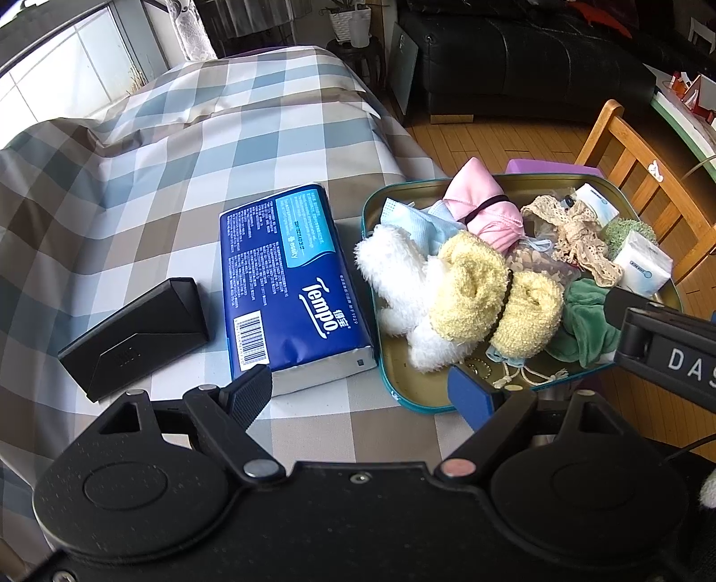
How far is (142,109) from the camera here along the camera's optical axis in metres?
0.473

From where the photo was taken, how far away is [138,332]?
0.783ft

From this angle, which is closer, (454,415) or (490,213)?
(454,415)

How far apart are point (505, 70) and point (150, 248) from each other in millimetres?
990

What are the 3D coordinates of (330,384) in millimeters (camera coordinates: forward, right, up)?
(244, -23, -69)

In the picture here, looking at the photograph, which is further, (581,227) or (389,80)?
(389,80)

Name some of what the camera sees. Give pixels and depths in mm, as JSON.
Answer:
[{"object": "checked cloth", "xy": [134, 179], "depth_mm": 402}, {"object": "tin", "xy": [392, 387], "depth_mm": 214}, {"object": "black case", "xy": [134, 336], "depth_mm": 237}, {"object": "tissue pack", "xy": [291, 287], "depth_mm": 219}]

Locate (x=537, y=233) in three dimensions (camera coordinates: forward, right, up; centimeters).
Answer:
(25.8, 15.2, 5.1)

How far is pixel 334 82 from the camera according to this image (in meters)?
0.472

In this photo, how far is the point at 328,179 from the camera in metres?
0.348

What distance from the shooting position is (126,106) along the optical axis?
1.623 ft

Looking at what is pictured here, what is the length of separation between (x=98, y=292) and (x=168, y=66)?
1.182 metres

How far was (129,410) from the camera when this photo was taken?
0.073 m

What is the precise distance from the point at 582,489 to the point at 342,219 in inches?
11.87

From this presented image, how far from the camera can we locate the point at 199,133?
1.361ft

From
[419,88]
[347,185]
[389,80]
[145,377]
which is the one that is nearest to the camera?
[145,377]

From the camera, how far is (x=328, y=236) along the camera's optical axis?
0.783 ft

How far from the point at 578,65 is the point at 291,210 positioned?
1081 mm
